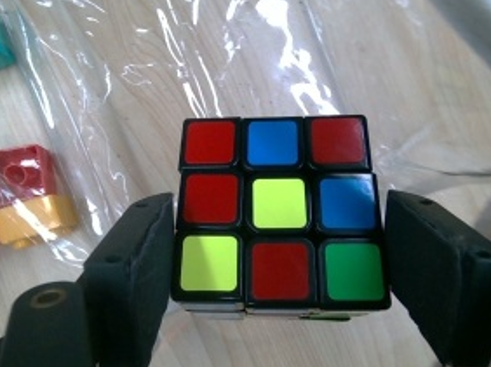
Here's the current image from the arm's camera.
- the scrambled puzzle cube @ [281, 205] depth from viewpoint: 10.1 cm
- the scrambled puzzle cube @ [281, 205] measured width: 5.4 cm
